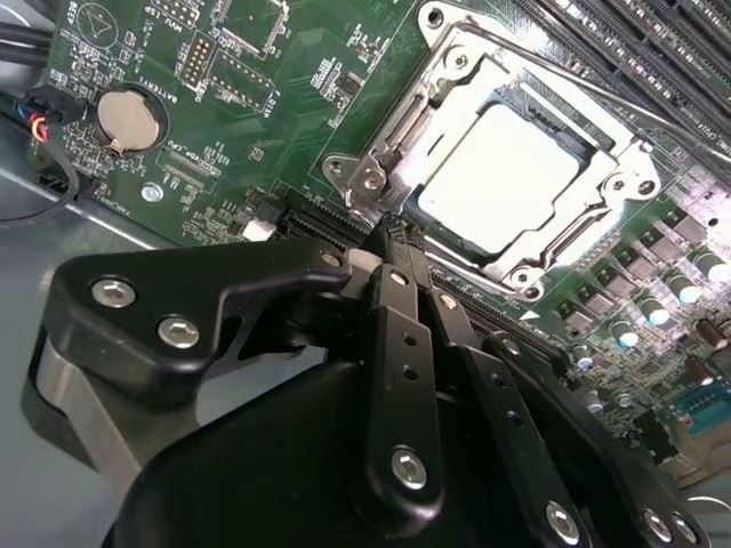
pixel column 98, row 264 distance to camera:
74 millimetres
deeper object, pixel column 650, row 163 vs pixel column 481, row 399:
pixel column 650, row 163
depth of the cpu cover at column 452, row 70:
135 millimetres
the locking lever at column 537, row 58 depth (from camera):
134 millimetres
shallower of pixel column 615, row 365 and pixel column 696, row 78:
pixel column 696, row 78
